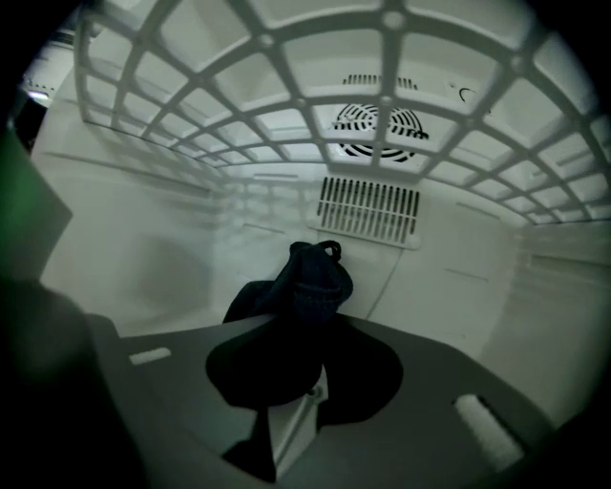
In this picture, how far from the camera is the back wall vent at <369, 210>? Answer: 119 millimeters
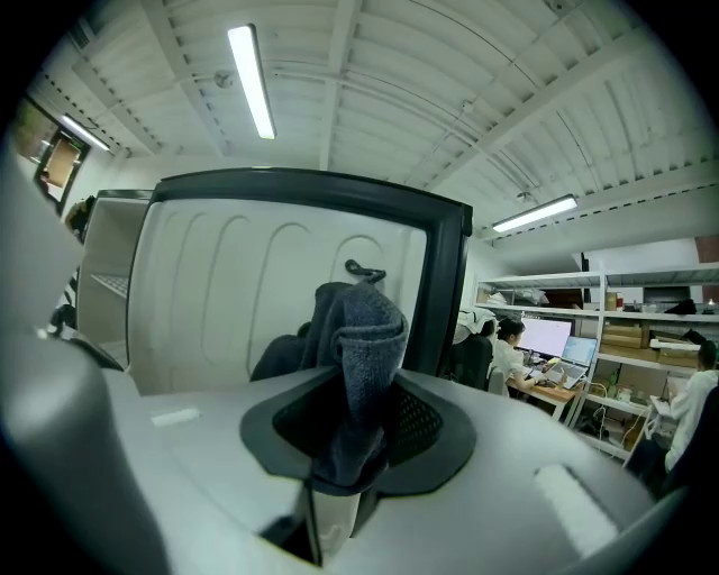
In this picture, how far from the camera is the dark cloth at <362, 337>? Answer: 86 millimeters
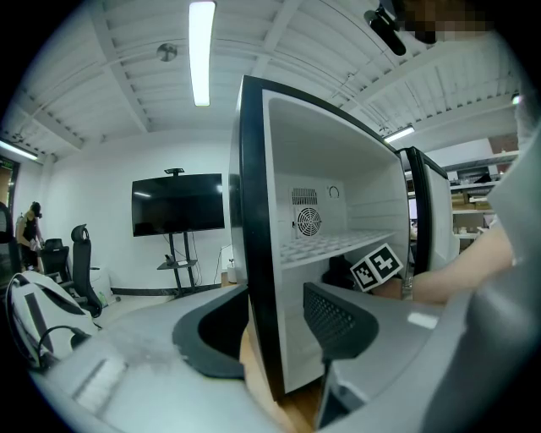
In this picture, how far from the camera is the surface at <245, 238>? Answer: 99 millimeters
